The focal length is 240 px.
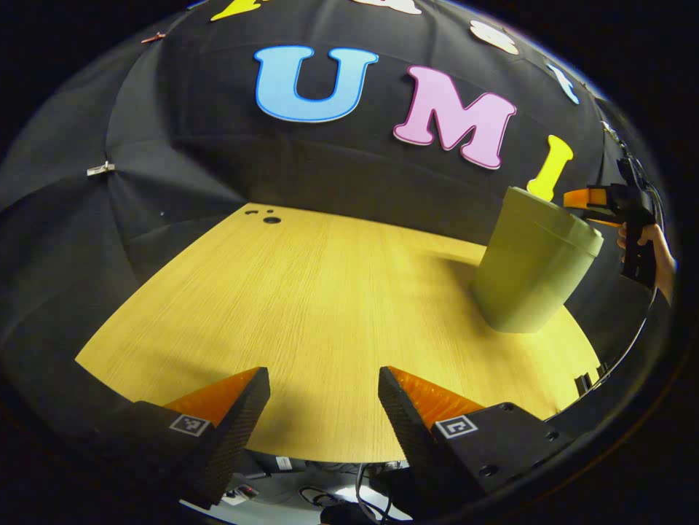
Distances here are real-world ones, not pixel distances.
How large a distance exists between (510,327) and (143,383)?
646mm

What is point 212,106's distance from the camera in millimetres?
437

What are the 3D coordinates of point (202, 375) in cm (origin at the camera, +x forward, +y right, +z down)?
(21.6, -17.8, 16.0)

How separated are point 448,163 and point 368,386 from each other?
673 millimetres

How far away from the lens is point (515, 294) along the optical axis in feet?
1.171

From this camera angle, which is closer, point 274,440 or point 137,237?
point 274,440

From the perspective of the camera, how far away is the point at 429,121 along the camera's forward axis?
520mm

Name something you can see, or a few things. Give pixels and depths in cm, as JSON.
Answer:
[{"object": "tabletop", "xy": [307, 306], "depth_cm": 38.5}]

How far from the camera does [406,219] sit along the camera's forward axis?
0.747 m

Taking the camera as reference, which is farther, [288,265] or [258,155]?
[258,155]

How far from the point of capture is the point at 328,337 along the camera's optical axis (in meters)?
0.334

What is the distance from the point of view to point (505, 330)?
40.3 centimetres

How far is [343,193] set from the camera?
2.251 ft

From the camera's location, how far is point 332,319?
1.217 feet

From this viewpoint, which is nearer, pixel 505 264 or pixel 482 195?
pixel 505 264

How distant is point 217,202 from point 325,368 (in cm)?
67.0

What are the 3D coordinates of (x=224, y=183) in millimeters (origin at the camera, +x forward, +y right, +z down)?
(632, -393, -295)

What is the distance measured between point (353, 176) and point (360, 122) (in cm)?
19.1
